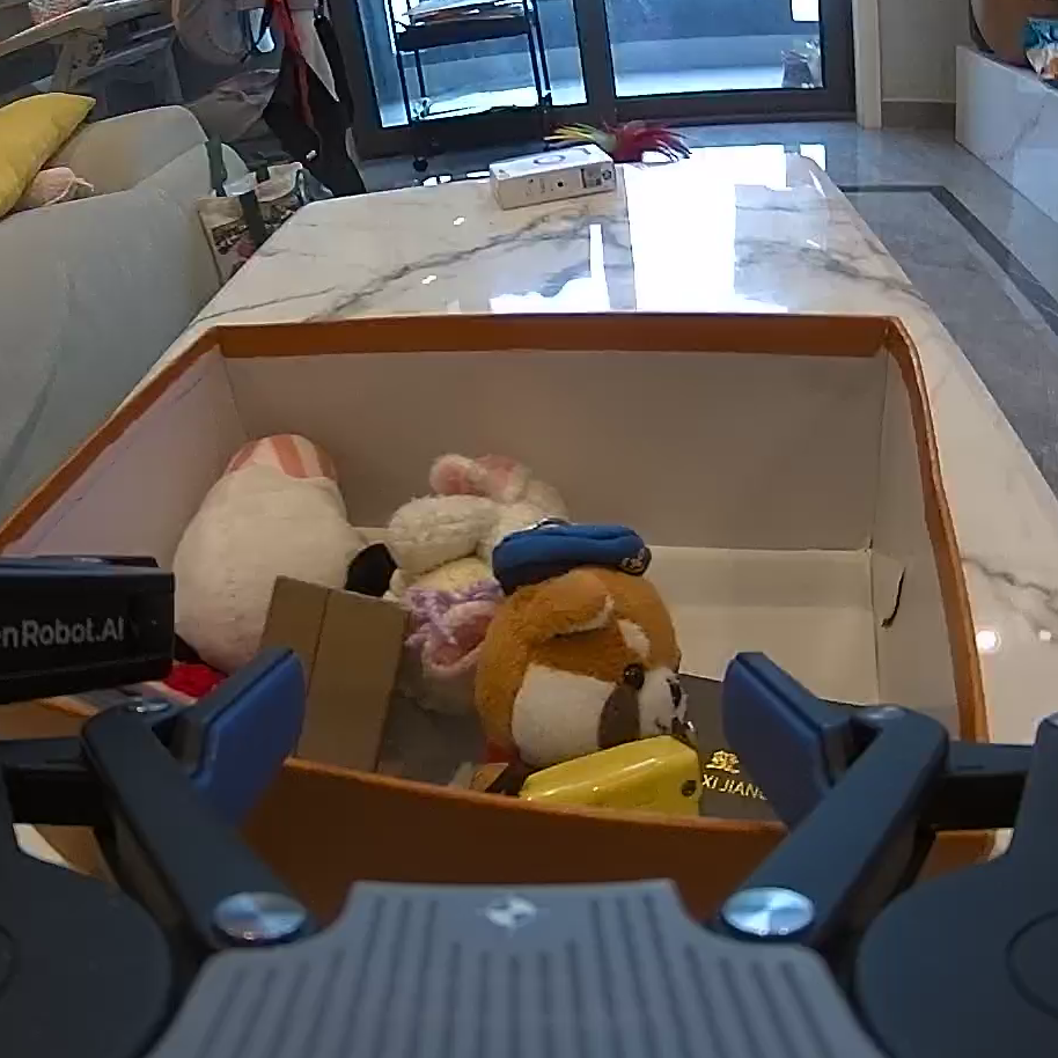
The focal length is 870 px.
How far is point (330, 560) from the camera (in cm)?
31.9
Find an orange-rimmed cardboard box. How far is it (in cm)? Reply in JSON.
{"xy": [556, 336], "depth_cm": 34.6}
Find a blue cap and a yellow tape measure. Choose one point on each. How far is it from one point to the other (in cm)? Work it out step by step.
Blue cap: at (574, 552), depth ≈ 25.0 cm
Yellow tape measure: at (619, 773), depth ≈ 20.4 cm
Gap across the image ≈ 5.1 cm
Depth gap = 25.0 - 20.4 = 4.6 cm
Distance = sqrt(gap across the image^2 + depth gap^2) = sqrt(5.1^2 + 4.6^2) = 6.9 cm
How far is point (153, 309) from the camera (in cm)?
128.9
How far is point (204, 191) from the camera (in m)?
1.49
